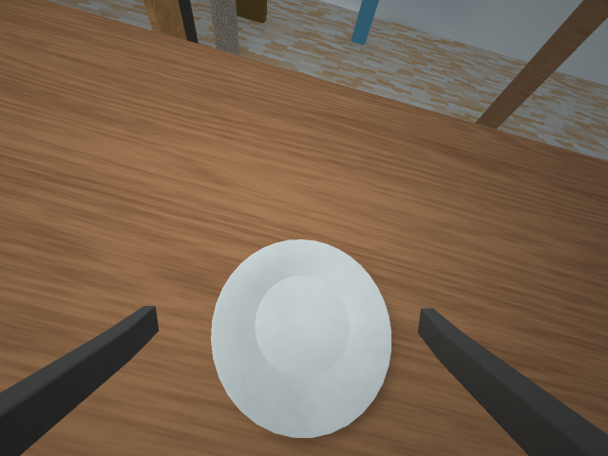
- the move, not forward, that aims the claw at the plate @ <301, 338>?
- 4 millimetres right and 88 millimetres down
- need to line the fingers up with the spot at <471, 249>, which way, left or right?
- Right
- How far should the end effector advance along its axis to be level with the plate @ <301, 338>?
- 103 millimetres
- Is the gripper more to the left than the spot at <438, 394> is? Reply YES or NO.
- YES
